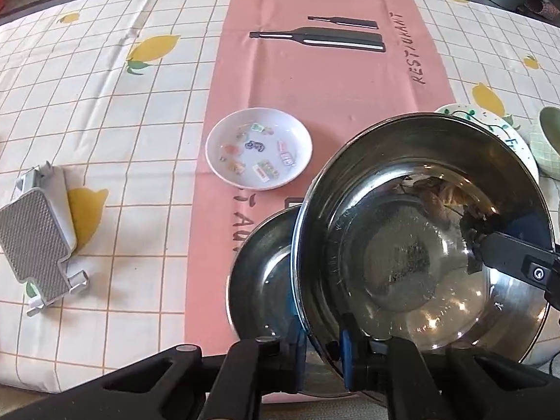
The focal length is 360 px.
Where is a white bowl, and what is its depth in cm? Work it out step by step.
Position in the image: (256, 149)
Edge pixels: (205, 149), (311, 149)
Size in the image = 311 - 205 = 106 px
Physical size ≈ 9.9 cm
Depth = focal length · physical size / size in the image = 360 · 9.9 / 106 = 33.6 cm
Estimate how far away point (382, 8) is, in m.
0.48
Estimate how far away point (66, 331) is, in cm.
24.6
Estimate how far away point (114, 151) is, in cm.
31.8
